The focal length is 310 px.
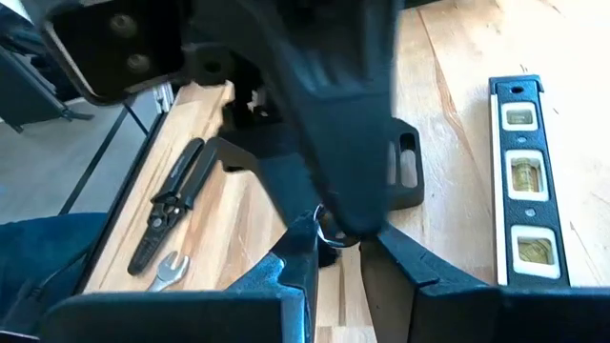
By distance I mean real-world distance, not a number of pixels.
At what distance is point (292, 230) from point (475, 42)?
0.35 m

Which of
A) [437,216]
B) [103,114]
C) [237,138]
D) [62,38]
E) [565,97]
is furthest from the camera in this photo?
[103,114]

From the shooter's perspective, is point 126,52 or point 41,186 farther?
point 41,186

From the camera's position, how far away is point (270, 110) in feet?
0.49

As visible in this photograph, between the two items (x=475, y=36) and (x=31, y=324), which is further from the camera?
(x=475, y=36)

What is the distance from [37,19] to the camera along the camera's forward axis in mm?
93

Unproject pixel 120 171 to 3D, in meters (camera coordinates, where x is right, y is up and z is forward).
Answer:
(-1.038, 0.001, 1.668)

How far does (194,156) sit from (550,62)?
1.235ft

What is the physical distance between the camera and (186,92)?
46.2 centimetres

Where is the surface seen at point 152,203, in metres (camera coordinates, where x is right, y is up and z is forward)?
(-0.167, -0.033, 0.322)

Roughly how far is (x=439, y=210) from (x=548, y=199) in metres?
0.07

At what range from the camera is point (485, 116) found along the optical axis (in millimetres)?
275

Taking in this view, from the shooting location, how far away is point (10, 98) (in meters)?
2.09

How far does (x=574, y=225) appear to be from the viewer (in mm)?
201

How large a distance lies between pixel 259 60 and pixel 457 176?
0.21 metres

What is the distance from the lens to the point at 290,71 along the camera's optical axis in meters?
0.08

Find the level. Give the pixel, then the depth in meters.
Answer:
(519, 191), 0.212 meters

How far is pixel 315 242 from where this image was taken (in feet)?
0.26
